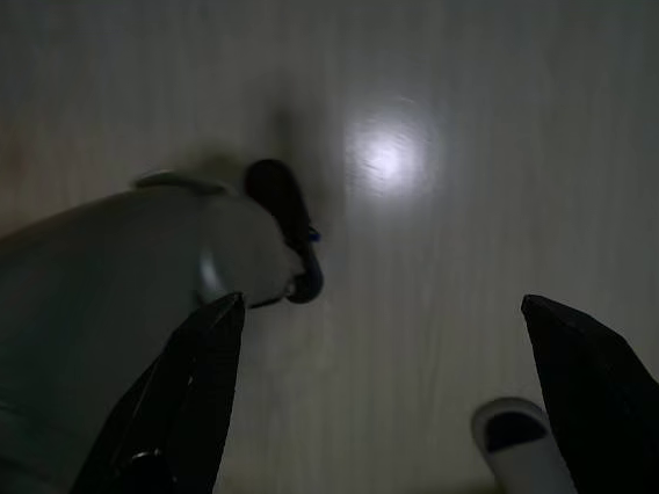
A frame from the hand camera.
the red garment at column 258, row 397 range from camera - Not in frame.
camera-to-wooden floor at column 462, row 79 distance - 22.3 inches.
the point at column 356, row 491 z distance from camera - 27.4 inches.
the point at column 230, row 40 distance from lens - 22.3 inches.
